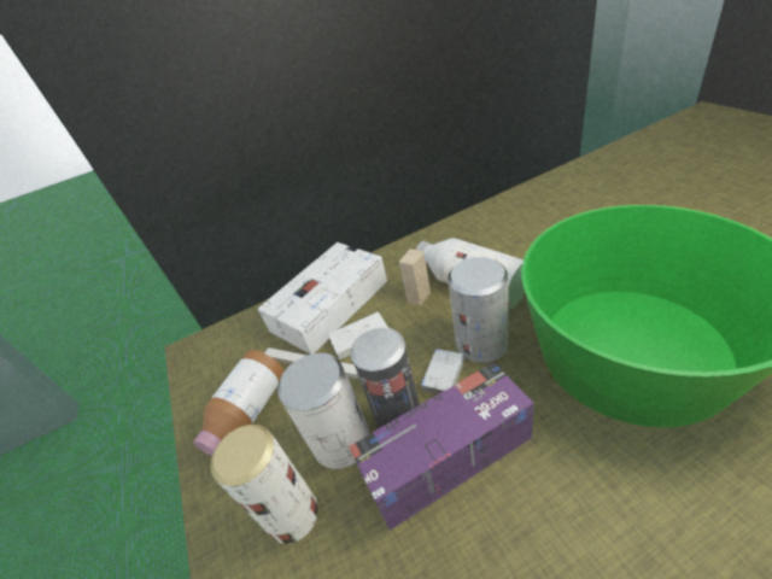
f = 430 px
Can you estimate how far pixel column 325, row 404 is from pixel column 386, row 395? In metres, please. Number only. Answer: 0.062
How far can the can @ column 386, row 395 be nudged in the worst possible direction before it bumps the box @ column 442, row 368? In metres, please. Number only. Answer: 0.020
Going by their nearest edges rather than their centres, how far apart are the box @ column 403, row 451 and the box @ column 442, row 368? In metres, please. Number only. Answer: 0.028
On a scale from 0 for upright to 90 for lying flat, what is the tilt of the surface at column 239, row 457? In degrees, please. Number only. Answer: 90
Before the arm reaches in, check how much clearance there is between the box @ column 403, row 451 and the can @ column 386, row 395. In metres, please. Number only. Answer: 0.010
